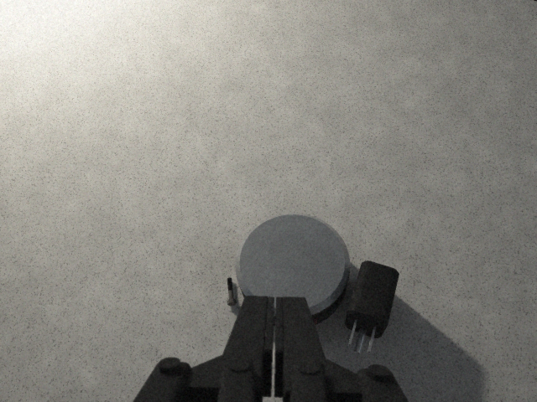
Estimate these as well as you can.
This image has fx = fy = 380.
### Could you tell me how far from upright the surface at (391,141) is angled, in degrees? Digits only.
90

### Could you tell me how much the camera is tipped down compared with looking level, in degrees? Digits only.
55

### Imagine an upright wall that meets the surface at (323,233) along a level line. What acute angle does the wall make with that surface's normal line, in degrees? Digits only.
0

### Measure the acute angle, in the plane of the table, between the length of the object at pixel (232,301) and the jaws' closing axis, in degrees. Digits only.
79

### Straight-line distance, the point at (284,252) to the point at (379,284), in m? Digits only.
0.07

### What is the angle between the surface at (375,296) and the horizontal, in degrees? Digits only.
0

